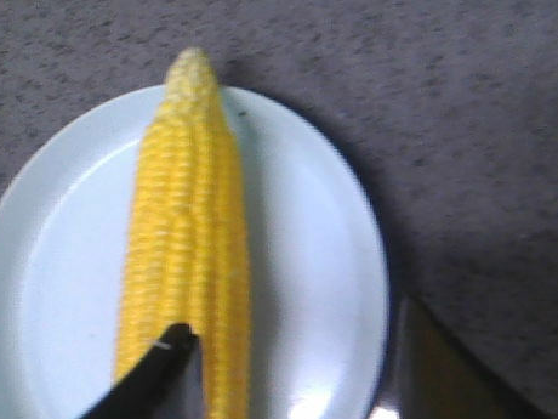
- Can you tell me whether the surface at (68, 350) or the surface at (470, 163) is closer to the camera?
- the surface at (470, 163)
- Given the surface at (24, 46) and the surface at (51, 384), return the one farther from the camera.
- the surface at (24, 46)
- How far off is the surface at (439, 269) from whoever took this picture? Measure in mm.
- 228 mm
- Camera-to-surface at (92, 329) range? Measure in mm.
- 266 mm
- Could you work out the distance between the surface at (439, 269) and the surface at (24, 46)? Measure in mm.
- 232 mm
